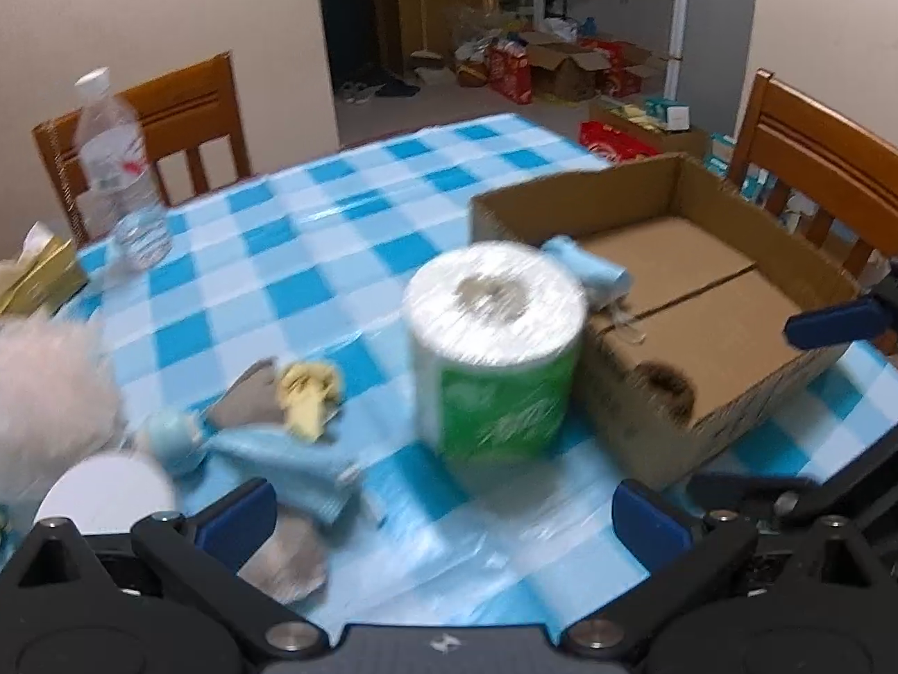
Input: To bring the toilet roll at (494, 316) to the cardboard box at (718, 275), is the motion to the right or to the left in the image?
A: right
B: left
Output: A
Input: compared to the toilet roll at (494, 316), is the cardboard box at (718, 275) farther from or closer to the camera?
A: farther
B: closer
Output: A
Input: Is the toilet roll at (494, 316) broader than 40 mm?
A: Yes
B: No
Output: A
